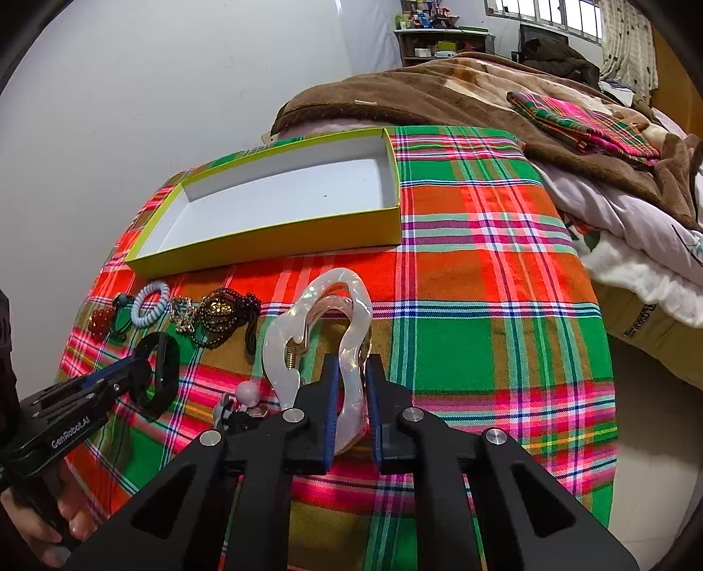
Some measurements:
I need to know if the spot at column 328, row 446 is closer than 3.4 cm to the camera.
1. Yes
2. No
2.
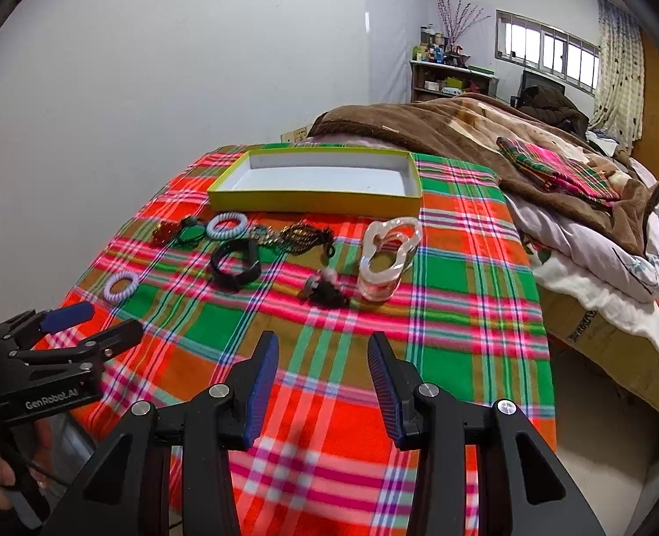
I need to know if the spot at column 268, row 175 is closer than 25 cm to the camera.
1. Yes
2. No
2.
